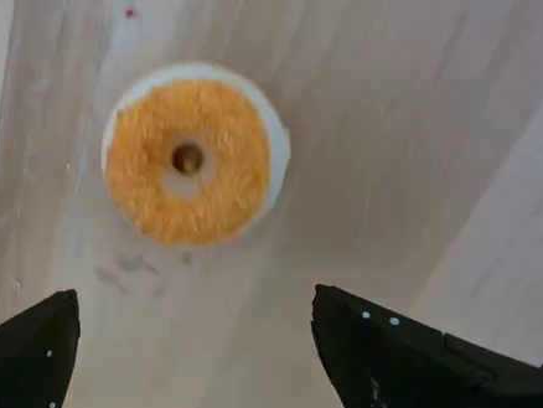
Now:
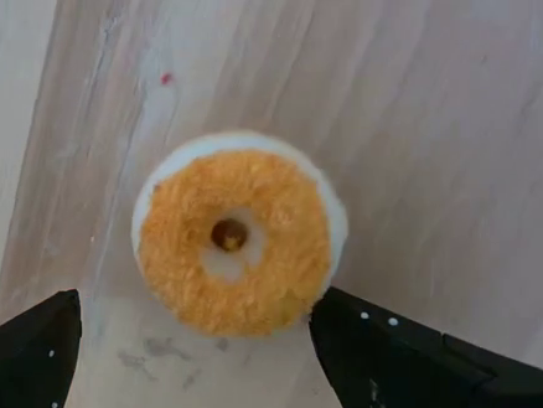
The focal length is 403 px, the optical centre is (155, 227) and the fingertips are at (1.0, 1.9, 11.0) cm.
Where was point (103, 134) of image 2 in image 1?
[74, 67]
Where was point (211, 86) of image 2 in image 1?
[175, 18]
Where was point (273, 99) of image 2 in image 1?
[229, 34]
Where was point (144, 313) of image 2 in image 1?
[113, 228]
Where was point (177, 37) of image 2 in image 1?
out of view
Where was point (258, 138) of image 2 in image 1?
[212, 68]
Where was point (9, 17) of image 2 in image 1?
out of view
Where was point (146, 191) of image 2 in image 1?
[112, 118]
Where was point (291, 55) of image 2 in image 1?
out of view
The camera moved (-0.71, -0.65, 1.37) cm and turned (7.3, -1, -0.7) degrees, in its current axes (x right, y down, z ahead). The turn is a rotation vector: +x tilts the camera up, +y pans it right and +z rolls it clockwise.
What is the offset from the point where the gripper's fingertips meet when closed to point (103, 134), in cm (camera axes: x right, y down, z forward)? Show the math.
Same point in image 1: (74, 67)
Lens distortion: small
With the camera's turn undone = (74, 67) rotated by (-7.3, 1, 0.7) degrees = (86, 123)
Disparity in x = 86 - 103 = -17 px
Pixels from centre = 86 - 155 = -69 px
Depth = (focal length × move right - pixels from centre × move ahead) / disparity = (403 × (-0.71) - (-69) × 1.37) / (-17) = (-286.13 - (-94.53)) / (-17) = -191.6 / (-17) = 11.3 cm
Right of the camera = (x - centre x) × depth / focal length = (103 - 155) × 11.3 / 403 = -1.5 cm
Down from the camera = (y - centre y) × depth / focal length = (134 - 227) × 11.3 / 403 = -2.6 cm
From the fingertips = (right, down, depth) - fingertips = (-1.5, -2.6, 11.3) - (1.0, 1.9, 11.0) = (-2.5, -4.5, 0.3) cm
Between the fingers? no
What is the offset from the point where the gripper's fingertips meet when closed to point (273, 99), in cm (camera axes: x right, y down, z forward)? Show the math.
Same point in image 1: (229, 34)
Lens distortion: small
With the camera's turn undone = (229, 34) rotated by (-7.3, 1, 0.7) degrees = (234, 94)
Disparity in x = 234 - 273 = -39 px
Pixels from centre = 234 - 155 = 79 px
Depth = (focal length × move right - pixels from centre × move ahead) / disparity = (403 × (-0.71) - 79 × 1.37) / (-39) = (-286.13 - 108.23) / (-39) = -394.36 / (-39) = 10.1 cm
Right of the camera = (x - centre x) × depth / focal length = (273 - 155) × 10.1 / 403 = 3.0 cm
Down from the camera = (y - centre y) × depth / focal length = (99 - 227) × 10.1 / 403 = -3.2 cm
From the fingertips = (right, down, depth) - fingertips = (3.0, -3.2, 10.1) - (1.0, 1.9, 11.0) = (2.0, -5.1, -0.9) cm
Between the fingers? no
